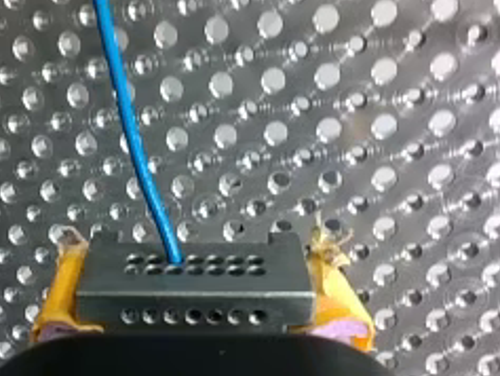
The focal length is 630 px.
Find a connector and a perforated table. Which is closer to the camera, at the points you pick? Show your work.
Connector: at (226, 301), depth ≈ 12.3 cm
Perforated table: at (431, 129), depth ≈ 23.2 cm
Compare the depths: 12.3 < 23.2
Closer: connector
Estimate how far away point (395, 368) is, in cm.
26.8
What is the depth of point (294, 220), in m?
0.256
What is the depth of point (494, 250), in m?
0.242
